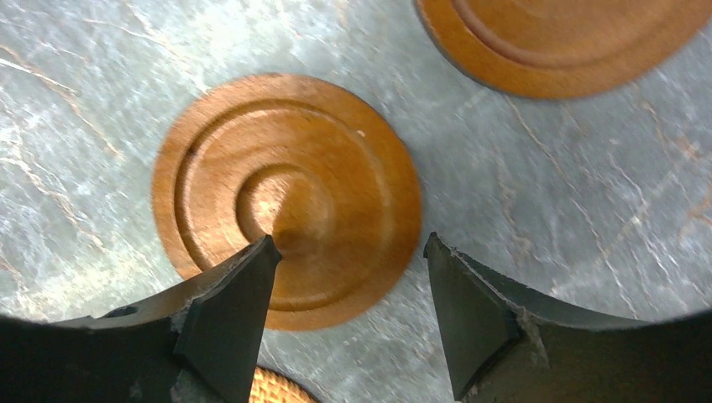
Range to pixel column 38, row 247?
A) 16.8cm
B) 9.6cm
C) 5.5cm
A)
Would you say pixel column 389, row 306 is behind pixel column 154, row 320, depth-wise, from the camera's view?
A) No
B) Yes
B)
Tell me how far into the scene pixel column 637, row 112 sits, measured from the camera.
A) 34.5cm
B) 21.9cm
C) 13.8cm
C)
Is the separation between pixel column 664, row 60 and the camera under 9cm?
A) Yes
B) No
B)
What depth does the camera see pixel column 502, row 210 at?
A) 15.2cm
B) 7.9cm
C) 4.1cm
A)
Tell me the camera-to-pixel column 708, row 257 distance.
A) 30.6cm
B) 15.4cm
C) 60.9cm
B)
